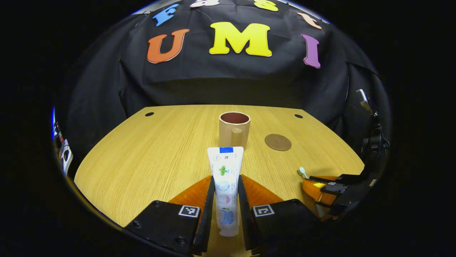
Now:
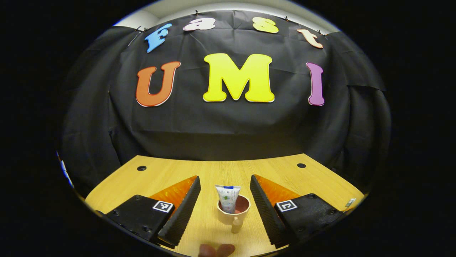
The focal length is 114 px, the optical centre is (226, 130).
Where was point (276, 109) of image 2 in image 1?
[273, 62]
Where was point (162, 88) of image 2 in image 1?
[172, 48]
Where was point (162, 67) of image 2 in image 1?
[172, 33]
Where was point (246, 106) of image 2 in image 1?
[247, 58]
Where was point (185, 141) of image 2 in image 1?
[191, 87]
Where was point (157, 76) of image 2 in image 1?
[167, 40]
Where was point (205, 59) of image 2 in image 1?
[211, 26]
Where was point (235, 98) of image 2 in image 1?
[237, 52]
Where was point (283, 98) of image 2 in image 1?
[280, 55]
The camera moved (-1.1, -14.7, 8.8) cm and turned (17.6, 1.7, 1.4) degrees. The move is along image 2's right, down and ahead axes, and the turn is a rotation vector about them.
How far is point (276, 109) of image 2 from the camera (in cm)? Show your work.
Same point in image 1: (273, 62)
Lens distortion: too large to triangulate
Depth by eye ≈ 53.7 cm
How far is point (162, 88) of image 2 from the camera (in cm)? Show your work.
Same point in image 1: (172, 48)
Lens distortion: too large to triangulate
Depth by eye ≈ 50.7 cm
